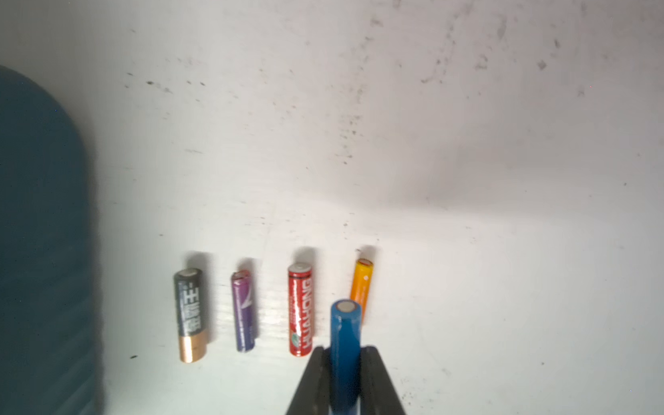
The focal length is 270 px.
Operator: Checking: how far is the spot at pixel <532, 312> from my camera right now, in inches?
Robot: 6.2 inches
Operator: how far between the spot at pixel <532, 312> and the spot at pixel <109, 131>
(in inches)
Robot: 10.0 inches
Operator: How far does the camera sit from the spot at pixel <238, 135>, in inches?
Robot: 5.6 inches
